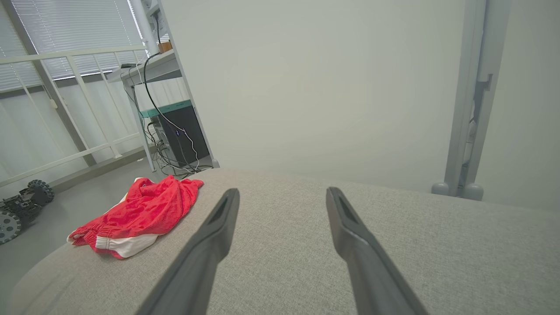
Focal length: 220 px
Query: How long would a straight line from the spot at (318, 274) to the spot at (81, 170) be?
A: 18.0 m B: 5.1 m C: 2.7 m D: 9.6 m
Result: C: 2.7 m
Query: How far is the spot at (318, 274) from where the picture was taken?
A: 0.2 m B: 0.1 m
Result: A: 0.2 m
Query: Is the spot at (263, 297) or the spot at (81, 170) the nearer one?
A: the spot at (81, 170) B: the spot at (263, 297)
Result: B: the spot at (263, 297)
